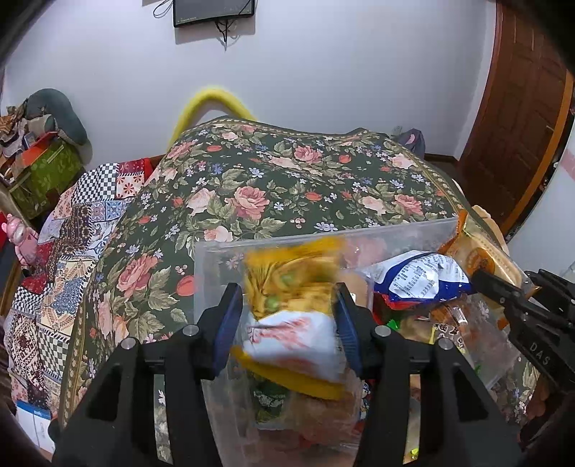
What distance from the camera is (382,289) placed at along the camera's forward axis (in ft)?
0.54

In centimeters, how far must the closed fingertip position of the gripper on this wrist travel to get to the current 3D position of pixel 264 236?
13.2

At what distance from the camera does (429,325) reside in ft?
0.41

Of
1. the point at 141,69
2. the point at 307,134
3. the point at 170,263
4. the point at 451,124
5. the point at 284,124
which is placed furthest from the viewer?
the point at 451,124

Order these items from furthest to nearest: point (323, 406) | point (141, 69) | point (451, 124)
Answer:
point (451, 124) > point (141, 69) > point (323, 406)

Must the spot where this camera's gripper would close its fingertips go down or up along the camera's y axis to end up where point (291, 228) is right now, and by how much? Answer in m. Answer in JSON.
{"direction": "up", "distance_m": 0.039}

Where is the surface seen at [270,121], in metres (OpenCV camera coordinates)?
(-0.107, -0.670, 1.220)

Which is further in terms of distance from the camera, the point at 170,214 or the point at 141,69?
the point at 141,69

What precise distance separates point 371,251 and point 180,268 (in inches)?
7.34

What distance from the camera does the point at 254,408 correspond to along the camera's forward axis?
0.12 meters

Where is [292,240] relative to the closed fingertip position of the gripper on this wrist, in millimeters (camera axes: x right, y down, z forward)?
(3, -29, 18)

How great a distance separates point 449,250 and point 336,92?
1318mm

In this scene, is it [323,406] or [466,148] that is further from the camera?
[466,148]

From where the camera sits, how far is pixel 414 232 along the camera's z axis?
17.1 cm

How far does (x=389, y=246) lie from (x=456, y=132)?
2.23 metres

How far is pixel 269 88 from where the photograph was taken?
3.470 feet

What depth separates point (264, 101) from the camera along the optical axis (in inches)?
43.81

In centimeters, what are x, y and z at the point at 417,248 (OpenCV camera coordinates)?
(12.2, 1.5, 18.2)

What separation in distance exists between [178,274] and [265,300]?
0.467ft

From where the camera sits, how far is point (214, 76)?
36.45 inches

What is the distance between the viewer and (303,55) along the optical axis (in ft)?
3.05

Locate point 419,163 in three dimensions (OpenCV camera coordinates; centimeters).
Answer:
(29.6, -15.6, 41.7)

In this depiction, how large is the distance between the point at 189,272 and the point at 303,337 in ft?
0.52

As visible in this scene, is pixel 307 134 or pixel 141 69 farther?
pixel 141 69

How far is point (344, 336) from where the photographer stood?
8.4cm

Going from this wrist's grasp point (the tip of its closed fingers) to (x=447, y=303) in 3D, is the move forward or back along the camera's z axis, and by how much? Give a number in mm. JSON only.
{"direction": "forward", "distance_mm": 21}

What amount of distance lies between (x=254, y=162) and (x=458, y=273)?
0.33 m
